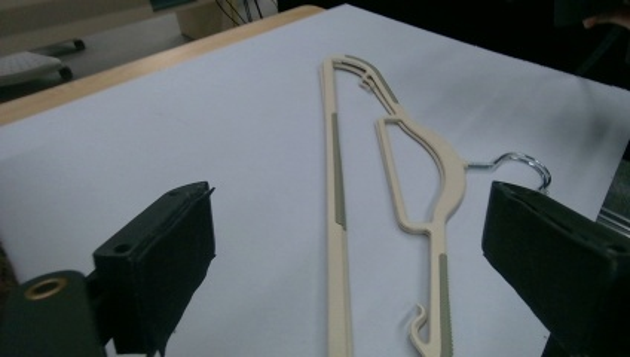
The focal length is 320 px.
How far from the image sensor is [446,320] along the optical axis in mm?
204

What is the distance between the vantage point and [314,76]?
428 millimetres

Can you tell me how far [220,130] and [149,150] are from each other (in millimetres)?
73

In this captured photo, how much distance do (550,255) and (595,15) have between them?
0.266 m

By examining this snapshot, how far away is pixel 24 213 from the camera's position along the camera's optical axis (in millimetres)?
261

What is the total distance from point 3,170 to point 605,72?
0.711 m

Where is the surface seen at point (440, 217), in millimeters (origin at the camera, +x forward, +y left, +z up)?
(262, -102, -32)

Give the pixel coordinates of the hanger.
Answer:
(394, 185)

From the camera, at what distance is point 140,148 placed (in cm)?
32.2

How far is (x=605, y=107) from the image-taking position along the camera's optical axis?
1.258 feet

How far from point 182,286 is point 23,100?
19.54 inches

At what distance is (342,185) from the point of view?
0.947 ft

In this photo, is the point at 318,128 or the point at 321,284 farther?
the point at 318,128

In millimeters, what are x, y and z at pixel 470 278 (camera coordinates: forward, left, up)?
(228, -110, -71)

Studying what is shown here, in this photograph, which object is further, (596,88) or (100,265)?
(596,88)

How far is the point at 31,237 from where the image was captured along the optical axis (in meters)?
0.245

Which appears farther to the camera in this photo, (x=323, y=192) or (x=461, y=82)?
(x=461, y=82)

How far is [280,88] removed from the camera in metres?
0.404
